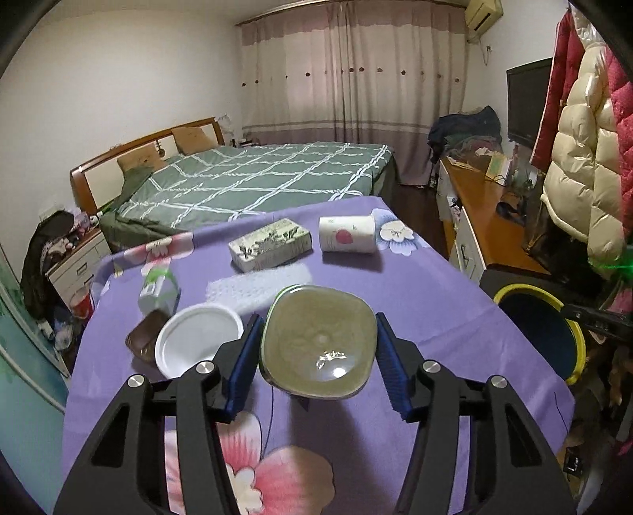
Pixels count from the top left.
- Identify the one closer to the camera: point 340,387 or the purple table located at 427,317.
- point 340,387
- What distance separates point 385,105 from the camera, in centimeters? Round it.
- 238 cm
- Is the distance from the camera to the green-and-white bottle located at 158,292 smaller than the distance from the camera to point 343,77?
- yes
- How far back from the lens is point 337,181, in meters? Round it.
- 1.18 m
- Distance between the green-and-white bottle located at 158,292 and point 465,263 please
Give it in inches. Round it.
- 40 in
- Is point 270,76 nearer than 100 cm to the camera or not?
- no
